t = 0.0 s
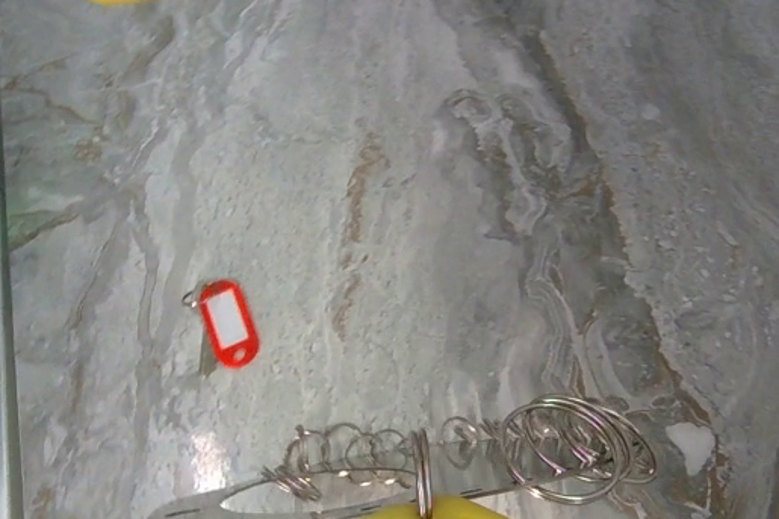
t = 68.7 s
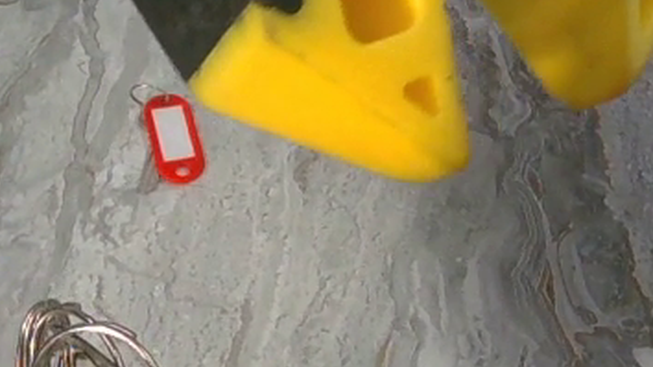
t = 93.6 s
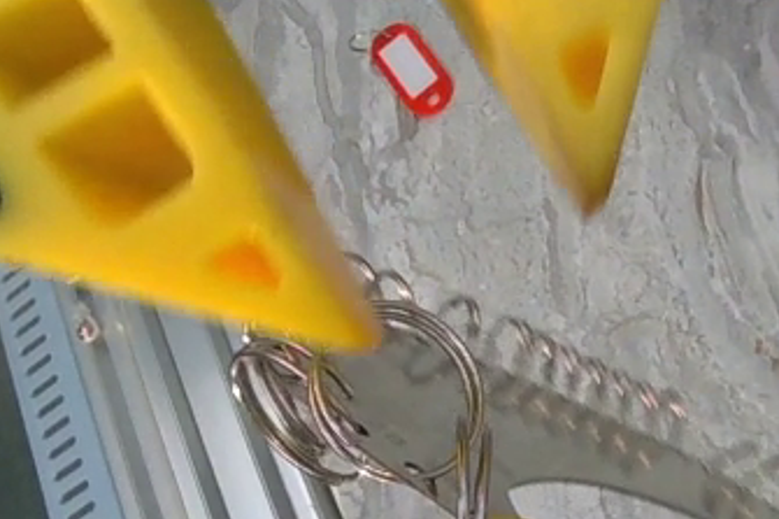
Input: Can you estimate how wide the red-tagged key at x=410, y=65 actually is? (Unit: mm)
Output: 24 millimeters.
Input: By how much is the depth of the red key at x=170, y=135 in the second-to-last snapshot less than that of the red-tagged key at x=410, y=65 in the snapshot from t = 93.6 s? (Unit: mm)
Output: 59 millimeters.
